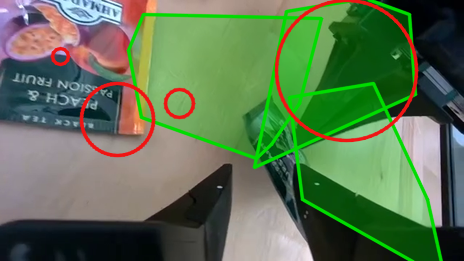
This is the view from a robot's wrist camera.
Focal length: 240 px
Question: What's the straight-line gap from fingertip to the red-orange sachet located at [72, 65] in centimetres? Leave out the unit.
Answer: 9.3

